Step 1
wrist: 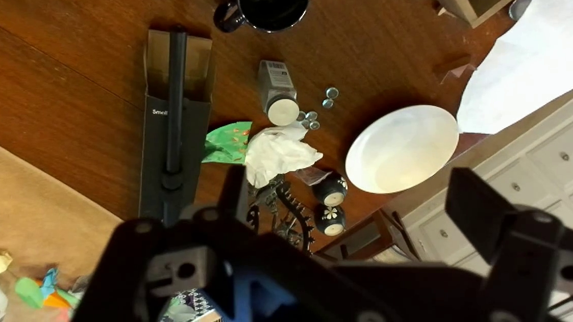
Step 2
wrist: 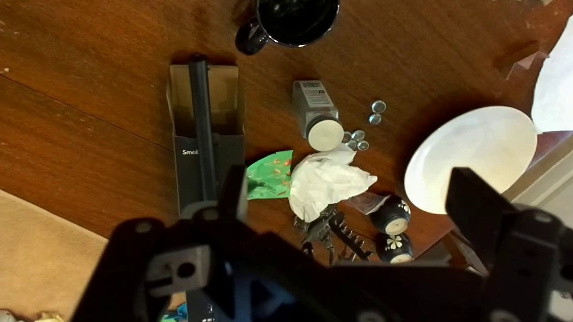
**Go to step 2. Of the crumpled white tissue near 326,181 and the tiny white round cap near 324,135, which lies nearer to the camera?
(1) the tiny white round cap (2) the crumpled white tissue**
1

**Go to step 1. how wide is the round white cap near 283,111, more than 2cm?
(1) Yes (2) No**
1

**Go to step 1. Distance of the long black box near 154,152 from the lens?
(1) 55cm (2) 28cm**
1

